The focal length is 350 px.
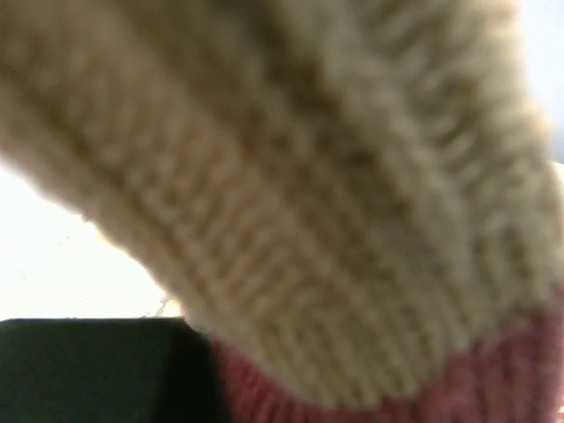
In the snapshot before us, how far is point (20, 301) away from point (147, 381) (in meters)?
0.432

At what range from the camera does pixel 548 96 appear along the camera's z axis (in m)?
0.570

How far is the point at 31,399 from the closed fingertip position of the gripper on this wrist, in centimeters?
12.1

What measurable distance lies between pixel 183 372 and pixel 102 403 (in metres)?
0.015

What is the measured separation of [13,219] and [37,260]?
5.7 cm

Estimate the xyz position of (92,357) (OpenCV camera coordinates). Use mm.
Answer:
(-18, 13, 31)

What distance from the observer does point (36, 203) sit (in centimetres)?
38.2

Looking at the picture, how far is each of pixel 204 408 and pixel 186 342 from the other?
0.019 meters

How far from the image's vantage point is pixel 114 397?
0.029 metres

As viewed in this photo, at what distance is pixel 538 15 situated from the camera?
50.0cm

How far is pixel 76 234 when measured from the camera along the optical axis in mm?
421

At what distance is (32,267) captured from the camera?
38.9cm

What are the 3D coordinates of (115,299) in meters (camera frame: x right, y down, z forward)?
(-0.186, 0.091, 0.375)

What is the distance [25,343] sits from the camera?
0.032 metres

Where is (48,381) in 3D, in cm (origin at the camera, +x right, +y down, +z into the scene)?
(-2.1, 1.5, 3.0)

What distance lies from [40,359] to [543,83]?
72.6cm

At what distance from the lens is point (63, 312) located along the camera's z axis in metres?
0.361

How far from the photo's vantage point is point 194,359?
47 mm

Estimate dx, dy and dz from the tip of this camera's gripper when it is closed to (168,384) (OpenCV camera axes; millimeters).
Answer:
(-6, 0, -111)

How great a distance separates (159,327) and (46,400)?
11 mm
